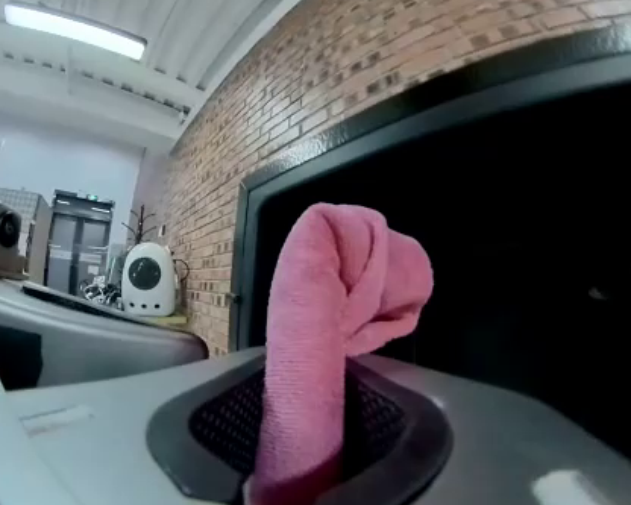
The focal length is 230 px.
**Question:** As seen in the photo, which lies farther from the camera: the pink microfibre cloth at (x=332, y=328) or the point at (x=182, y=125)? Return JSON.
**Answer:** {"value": "point at (x=182, y=125)"}

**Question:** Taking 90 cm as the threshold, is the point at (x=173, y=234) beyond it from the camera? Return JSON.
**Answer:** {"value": true}

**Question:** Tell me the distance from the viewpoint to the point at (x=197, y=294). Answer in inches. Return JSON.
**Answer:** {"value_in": 45.5}

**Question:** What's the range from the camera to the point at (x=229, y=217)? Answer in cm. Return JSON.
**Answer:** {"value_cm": 97.6}

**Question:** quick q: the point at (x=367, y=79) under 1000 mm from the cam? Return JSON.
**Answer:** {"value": true}

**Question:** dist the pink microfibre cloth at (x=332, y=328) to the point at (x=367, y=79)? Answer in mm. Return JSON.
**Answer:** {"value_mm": 704}

